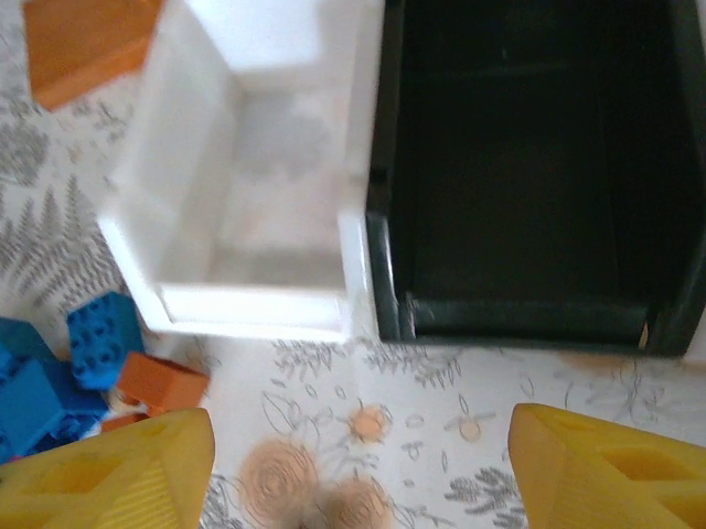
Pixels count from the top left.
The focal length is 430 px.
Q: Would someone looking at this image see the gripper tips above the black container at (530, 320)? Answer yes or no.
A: no
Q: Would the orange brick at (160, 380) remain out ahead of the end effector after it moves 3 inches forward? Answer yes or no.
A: yes
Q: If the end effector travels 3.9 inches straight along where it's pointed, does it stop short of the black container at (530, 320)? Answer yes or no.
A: no
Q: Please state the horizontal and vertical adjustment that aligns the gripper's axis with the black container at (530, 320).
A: right: 2.8 inches, then down: 0.9 inches
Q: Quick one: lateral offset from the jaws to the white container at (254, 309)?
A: left: 1.9 inches
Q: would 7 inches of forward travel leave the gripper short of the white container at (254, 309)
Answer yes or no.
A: no
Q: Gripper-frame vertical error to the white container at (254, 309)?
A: down: 1.3 inches
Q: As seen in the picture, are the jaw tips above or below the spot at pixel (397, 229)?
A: below
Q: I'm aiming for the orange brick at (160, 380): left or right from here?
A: left
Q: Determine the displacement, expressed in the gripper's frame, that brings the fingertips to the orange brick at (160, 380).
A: left: 3.8 inches, then down: 2.7 inches, then forward: 3.8 inches
